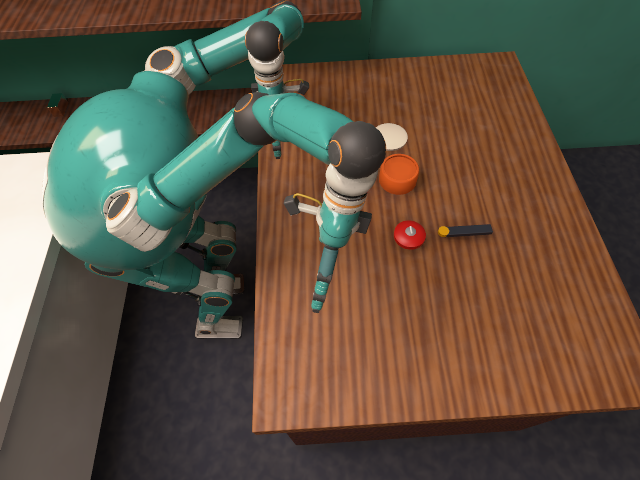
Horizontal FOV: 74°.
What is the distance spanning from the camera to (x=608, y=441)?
1.568 metres

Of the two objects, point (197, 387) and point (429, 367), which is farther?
point (197, 387)

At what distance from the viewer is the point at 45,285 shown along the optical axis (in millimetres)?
1154

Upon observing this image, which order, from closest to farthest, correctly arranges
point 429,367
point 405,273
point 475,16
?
point 429,367 < point 405,273 < point 475,16

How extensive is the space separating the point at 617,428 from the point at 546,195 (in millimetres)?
1039

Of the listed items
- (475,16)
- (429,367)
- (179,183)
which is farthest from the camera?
(475,16)

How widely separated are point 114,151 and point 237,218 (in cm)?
124.3

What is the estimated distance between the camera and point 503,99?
1.409 m

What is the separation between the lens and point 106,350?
1.497 meters

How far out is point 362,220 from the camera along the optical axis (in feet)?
2.001

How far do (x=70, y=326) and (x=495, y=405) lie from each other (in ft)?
3.975

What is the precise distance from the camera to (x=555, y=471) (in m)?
1.522

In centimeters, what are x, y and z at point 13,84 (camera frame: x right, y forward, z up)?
(-122.3, 167.8, 62.0)

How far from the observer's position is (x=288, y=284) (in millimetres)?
1080

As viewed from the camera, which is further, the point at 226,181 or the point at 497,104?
the point at 226,181

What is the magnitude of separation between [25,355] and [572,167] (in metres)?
2.485

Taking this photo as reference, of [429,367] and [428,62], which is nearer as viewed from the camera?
[429,367]

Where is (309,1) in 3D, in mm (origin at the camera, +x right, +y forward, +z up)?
(-32, 1281, 726)

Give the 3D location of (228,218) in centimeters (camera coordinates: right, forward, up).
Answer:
(-46.0, 211.7, 10.8)

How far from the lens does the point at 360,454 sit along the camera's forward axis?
1.564m

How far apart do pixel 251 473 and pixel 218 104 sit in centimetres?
142.5

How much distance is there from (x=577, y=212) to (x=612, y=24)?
1033mm

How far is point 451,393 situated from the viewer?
36.84 inches
